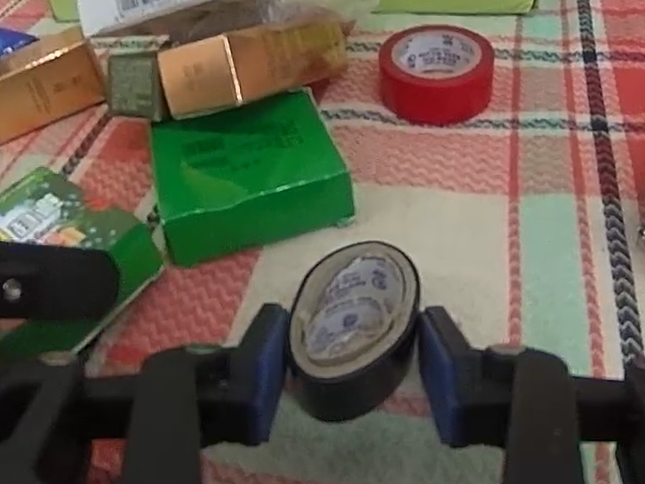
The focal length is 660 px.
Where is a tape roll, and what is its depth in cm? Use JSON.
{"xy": [434, 71], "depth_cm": 25.4}
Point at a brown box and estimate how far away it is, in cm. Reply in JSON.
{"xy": [49, 79], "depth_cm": 26.8}
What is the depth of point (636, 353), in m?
0.163
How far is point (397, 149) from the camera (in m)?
0.243
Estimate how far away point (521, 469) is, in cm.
6.4
